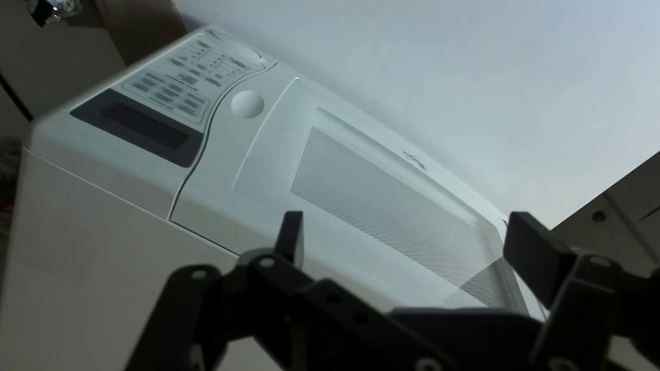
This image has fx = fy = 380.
1. From the camera, how far is point (115, 133)?
approx. 26.1 centimeters
2. From the camera, how far is point (418, 289)?
approx. 32.7 centimeters
3. From the camera, how far is point (473, 21)?
approx. 45.3 centimeters
4. From the camera, how far is point (531, 124)?
approx. 51.9 centimeters
5. From the camera, how far is point (491, 101)?
approx. 50.7 centimeters
